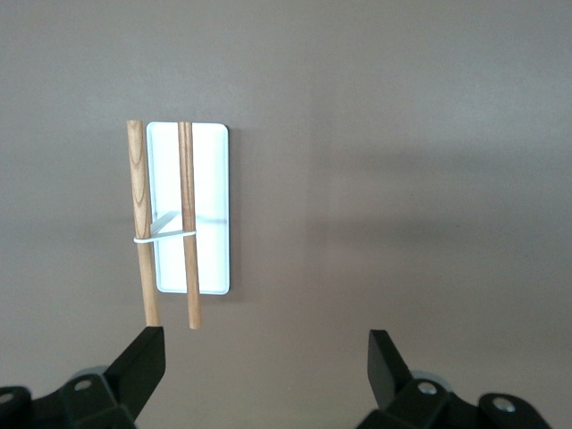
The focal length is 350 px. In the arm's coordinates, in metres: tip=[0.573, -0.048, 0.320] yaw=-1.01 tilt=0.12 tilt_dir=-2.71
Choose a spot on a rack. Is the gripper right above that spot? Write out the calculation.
Rack: pixel (188, 209)
Going straight down, the gripper lands at: (284, 215)
Gap right in the picture: about -0.102 m
Gap up in the picture: about 0.029 m
Picture right, in the arm's axes = (cos(yaw), sin(yaw)) = (cos(-1.01), sin(-1.01)) = (0.532, -0.847)
Picture up, in the arm's axes = (-sin(yaw), cos(yaw)) = (0.847, 0.532)
Move = gap right * picture right + gap up * picture up = -0.102 * (0.532, -0.847) + 0.029 * (0.847, 0.532) = (-0.030, 0.102) m
Goal = tip + move = (0.573, -0.048) + (-0.030, 0.102) = (0.543, 0.054) m
Length of the move = sqrt((-0.030)^2 + 0.102^2) = 0.106 m
Lined up (within 0.02 m)? 0.106 >= 0.02, so no
